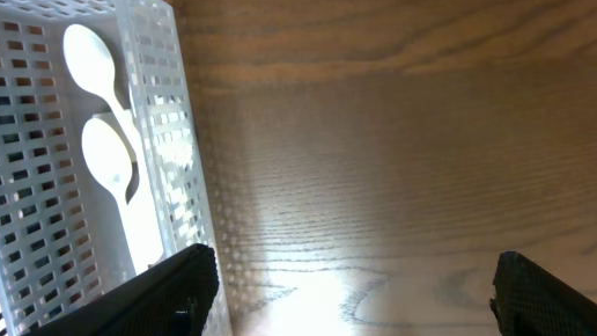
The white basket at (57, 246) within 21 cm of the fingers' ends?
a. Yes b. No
b. No
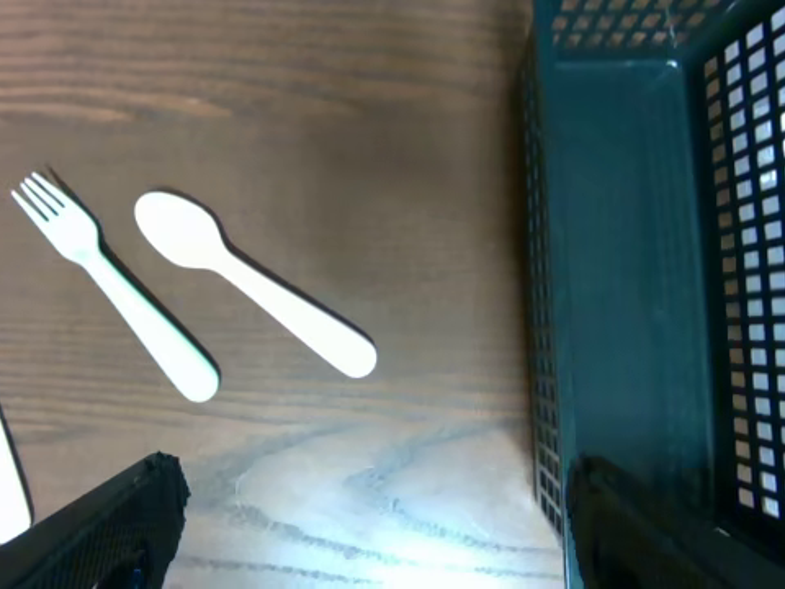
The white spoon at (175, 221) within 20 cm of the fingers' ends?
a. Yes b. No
b. No
